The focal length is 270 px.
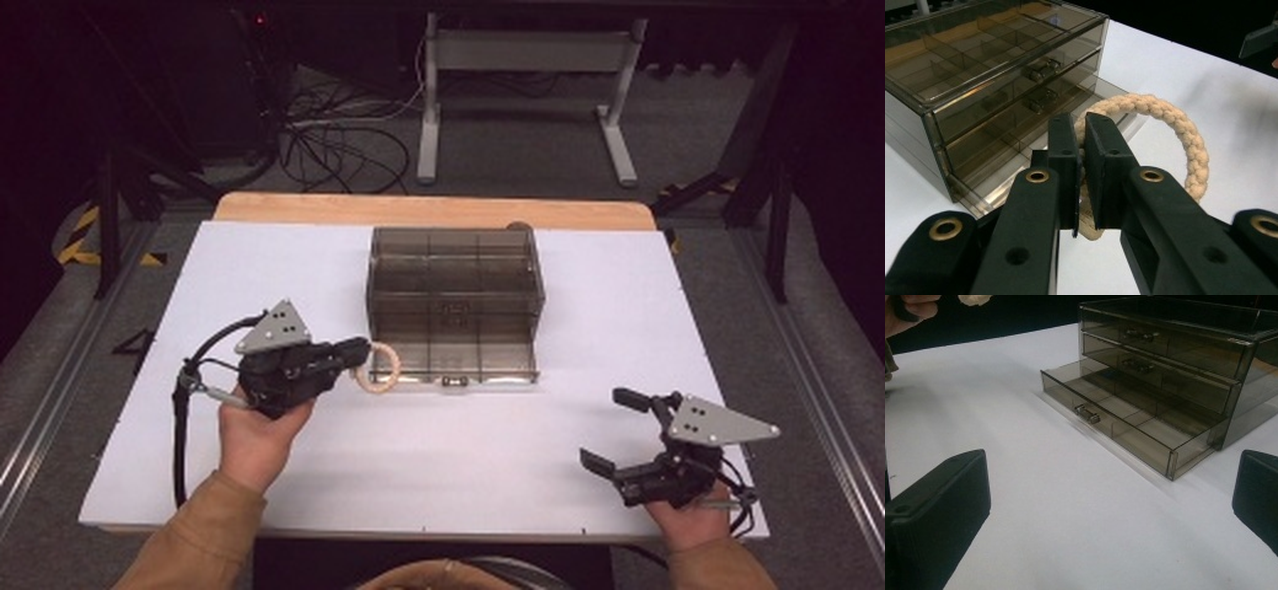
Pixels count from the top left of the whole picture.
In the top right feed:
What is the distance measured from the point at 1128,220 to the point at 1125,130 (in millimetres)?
258

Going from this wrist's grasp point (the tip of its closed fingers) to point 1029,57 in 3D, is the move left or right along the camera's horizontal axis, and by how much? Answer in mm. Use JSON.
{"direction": "left", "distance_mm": 44}

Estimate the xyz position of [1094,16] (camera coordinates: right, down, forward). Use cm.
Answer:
(1.4, -14.5, 29.6)

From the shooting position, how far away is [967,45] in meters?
0.290

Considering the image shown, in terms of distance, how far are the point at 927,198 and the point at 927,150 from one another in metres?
0.068

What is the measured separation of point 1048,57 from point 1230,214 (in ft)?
0.747

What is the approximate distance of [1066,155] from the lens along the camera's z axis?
7.7 centimetres

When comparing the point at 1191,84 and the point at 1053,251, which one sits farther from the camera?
the point at 1191,84

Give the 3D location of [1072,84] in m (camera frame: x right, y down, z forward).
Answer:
(-0.011, -0.072, 0.304)

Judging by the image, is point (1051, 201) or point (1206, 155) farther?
point (1206, 155)

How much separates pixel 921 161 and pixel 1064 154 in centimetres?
18.7

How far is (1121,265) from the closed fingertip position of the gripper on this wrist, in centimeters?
14.4

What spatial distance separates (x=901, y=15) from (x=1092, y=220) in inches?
85.06

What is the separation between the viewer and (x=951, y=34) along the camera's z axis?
27.3 cm

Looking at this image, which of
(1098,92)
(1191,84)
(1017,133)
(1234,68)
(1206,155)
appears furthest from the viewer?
(1234,68)

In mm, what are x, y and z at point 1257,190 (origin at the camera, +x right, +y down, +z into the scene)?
(183, 46, 292)

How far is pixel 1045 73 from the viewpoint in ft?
0.811

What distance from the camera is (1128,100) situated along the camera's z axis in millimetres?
104

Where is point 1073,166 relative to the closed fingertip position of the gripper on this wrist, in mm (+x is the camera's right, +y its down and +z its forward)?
(-3, 3, -34)

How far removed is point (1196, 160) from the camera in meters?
0.103

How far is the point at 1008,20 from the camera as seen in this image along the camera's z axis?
1.065ft

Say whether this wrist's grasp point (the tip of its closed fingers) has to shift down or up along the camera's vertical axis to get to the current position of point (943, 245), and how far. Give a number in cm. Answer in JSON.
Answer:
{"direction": "down", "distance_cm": 1.8}

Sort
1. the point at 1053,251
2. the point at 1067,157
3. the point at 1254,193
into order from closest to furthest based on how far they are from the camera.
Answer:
the point at 1053,251 → the point at 1067,157 → the point at 1254,193

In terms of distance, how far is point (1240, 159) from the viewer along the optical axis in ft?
1.057

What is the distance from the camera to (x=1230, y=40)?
617 mm

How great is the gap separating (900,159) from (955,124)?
0.390ft

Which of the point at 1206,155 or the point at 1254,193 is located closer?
the point at 1206,155
